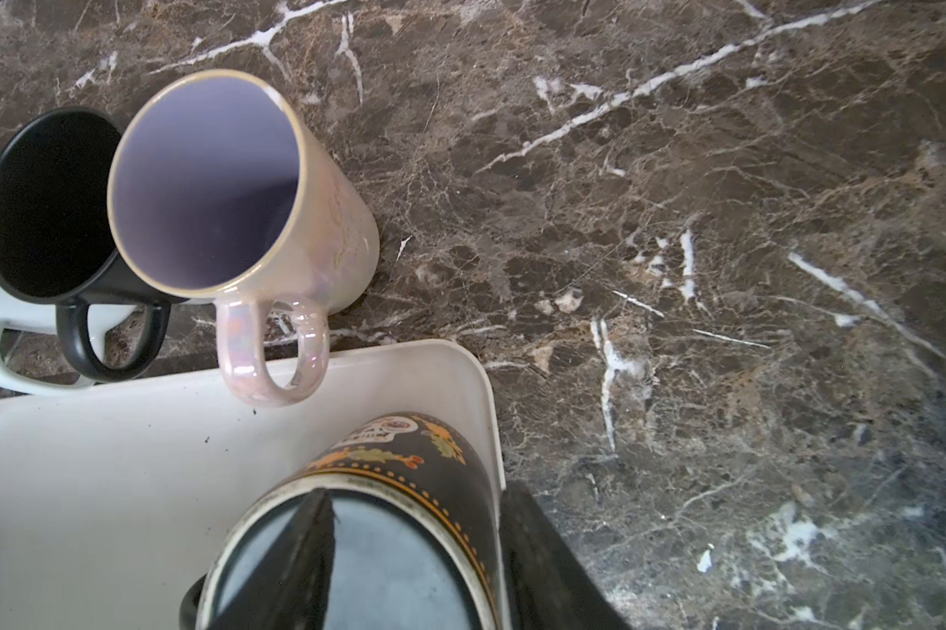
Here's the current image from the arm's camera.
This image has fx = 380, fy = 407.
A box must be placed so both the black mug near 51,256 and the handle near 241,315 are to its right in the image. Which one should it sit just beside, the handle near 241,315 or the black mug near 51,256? the black mug
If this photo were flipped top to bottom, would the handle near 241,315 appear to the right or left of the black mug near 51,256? right
